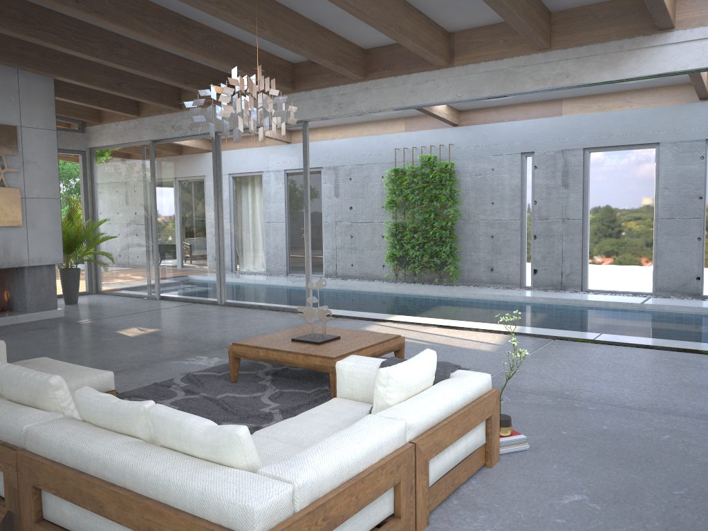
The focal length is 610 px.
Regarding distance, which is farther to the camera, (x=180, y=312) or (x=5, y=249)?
(x=180, y=312)

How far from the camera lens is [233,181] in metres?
9.53

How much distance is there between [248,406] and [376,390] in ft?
6.08

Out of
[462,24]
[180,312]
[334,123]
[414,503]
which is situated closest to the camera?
[414,503]

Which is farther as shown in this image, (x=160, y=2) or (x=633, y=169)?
(x=633, y=169)

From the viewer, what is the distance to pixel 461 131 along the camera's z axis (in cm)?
1174

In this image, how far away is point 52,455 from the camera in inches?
98.3

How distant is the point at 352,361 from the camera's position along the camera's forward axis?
376 cm

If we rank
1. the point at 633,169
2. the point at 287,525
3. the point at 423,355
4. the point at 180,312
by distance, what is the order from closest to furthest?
the point at 287,525, the point at 423,355, the point at 180,312, the point at 633,169

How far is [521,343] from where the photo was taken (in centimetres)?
661

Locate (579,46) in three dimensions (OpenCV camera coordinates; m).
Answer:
(2.34, -2.27, 6.35)

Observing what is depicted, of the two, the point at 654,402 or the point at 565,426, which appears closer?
the point at 565,426

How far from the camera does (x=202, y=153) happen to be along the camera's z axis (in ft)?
32.4

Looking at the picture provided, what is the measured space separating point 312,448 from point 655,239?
929 centimetres

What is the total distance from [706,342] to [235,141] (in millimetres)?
5609

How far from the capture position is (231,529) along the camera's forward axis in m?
1.93

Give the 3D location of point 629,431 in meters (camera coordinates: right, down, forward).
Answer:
(1.76, 1.06, 3.91)

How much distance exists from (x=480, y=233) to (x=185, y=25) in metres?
6.75

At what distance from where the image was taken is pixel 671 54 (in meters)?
5.90

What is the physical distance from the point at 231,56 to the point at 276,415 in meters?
4.93

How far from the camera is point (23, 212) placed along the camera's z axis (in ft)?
27.6

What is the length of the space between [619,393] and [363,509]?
3.10 metres

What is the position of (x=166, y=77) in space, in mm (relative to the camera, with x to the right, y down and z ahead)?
(-2490, -2500, 8135)
